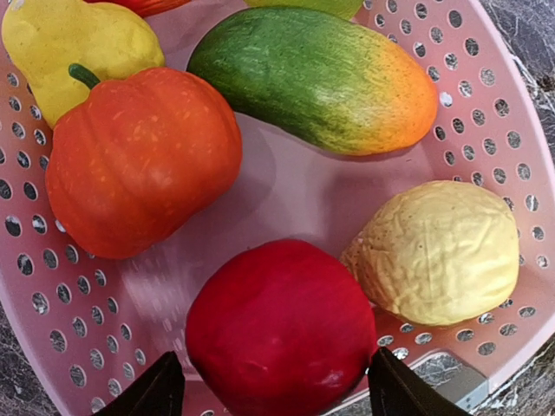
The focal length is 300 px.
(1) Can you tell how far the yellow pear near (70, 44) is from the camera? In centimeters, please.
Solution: 8.5 cm.
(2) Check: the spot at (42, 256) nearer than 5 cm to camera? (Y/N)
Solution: N.
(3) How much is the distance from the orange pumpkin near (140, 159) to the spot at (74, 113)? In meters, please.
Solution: 0.027 m.
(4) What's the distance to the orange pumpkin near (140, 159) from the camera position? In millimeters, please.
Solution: 77 mm.
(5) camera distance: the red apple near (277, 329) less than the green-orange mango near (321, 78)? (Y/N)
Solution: Y.
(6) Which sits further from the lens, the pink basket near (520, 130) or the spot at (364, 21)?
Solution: The spot at (364, 21).
